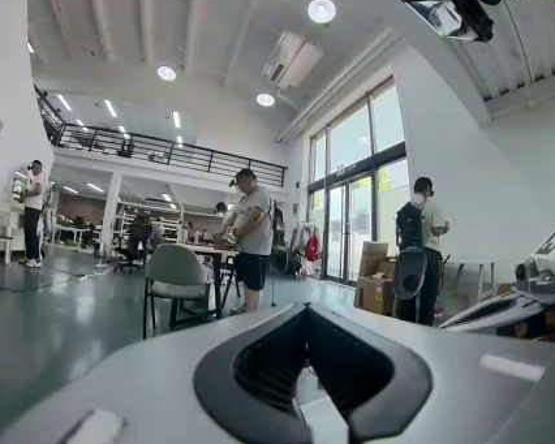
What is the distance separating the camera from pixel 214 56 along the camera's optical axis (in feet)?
15.767

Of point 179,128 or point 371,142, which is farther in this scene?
point 179,128

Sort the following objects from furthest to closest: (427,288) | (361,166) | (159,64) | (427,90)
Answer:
(159,64) → (361,166) → (427,90) → (427,288)

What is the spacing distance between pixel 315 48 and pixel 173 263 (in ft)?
16.613

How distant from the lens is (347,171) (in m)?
4.384

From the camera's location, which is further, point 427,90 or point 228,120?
point 228,120

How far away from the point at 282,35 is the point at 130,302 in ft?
18.251

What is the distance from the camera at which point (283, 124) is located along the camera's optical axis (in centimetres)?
710.7

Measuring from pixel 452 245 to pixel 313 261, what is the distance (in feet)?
10.307

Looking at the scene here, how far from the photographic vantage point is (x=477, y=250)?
5.259 ft

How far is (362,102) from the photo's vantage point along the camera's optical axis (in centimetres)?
414.5

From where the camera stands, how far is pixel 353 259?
159.00 inches

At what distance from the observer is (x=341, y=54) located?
3851 millimetres

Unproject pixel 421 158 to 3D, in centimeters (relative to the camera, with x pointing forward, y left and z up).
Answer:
(239.5, -215.3, 95.4)

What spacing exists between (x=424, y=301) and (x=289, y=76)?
5659mm

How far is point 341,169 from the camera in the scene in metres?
4.537

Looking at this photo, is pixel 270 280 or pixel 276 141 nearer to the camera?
pixel 270 280

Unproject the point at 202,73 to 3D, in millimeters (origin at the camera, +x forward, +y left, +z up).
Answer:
(5533, 2687, 4942)

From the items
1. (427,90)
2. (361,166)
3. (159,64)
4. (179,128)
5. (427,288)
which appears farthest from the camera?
(179,128)

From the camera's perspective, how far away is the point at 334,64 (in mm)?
4236

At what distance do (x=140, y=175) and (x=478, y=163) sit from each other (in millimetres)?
7378

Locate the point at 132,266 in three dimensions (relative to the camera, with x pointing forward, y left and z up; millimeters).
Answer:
(4005, 3294, -1027)

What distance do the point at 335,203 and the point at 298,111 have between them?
340.3 centimetres
